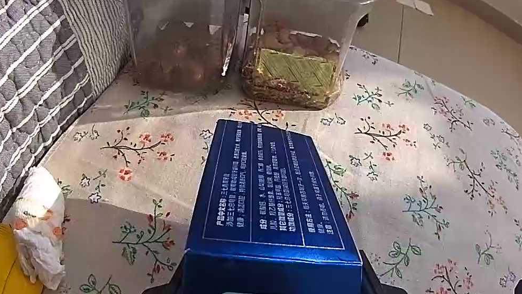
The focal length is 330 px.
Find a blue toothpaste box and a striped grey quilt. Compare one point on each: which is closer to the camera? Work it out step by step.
Blue toothpaste box: pixel (271, 293), depth ≈ 9.1 cm
Striped grey quilt: pixel (18, 44), depth ≈ 15.7 cm
Comparison: 9.1 < 15.7
Closer: blue toothpaste box
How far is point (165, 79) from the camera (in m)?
0.272
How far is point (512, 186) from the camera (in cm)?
28.2
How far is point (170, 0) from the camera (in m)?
0.207
